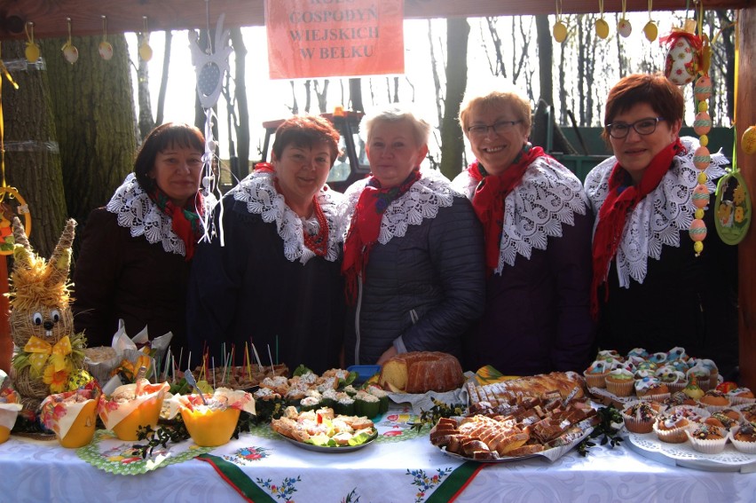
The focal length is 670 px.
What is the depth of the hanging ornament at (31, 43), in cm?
238.1
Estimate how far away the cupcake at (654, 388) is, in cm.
211.1
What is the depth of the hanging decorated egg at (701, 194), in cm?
219.5
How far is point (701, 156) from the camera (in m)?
2.168
